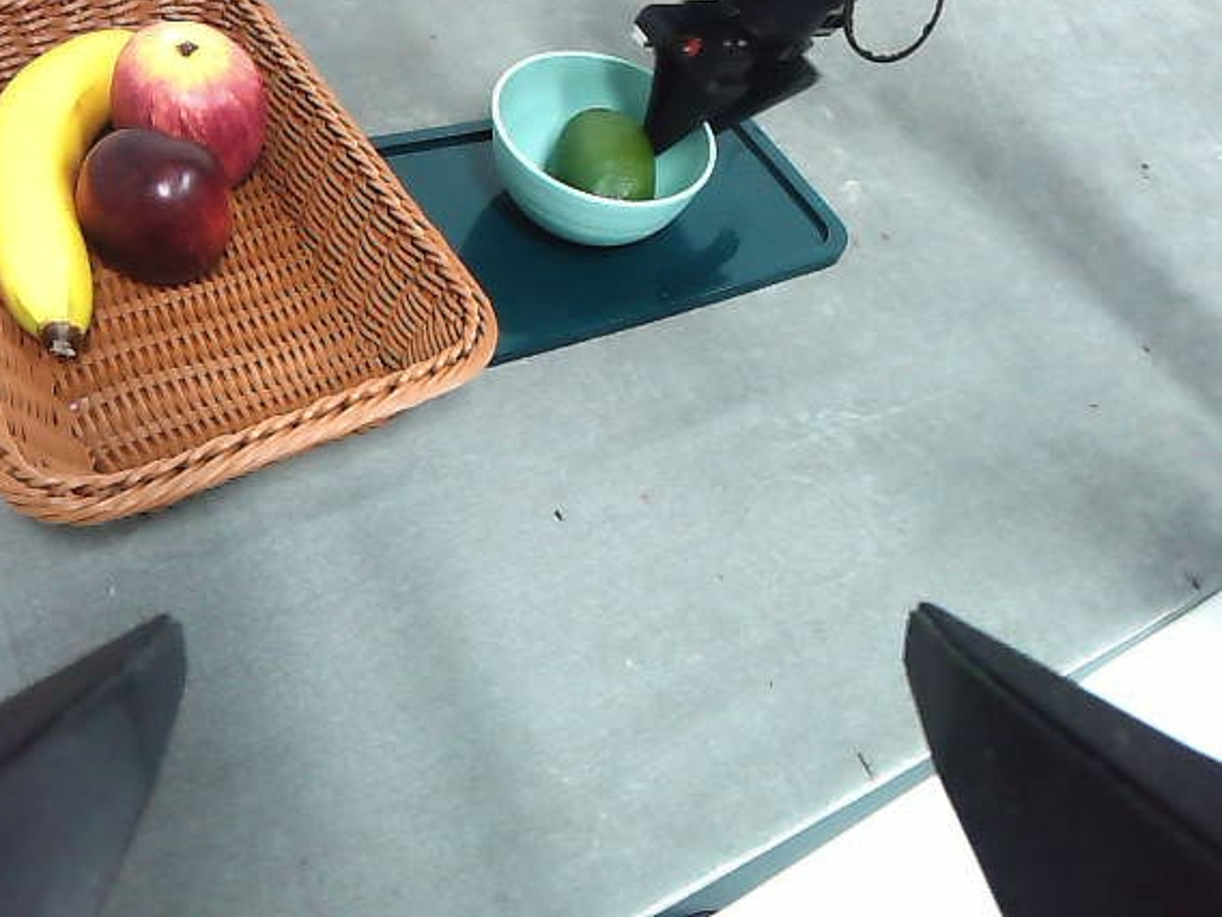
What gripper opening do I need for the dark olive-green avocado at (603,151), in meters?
0.054 meters
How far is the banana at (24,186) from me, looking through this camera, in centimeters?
40.7 centimeters
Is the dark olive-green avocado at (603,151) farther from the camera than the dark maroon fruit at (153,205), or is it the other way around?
the dark olive-green avocado
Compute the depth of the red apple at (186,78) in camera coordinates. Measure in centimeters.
43.0 centimeters
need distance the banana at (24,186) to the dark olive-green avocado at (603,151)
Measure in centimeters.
26.9 centimeters
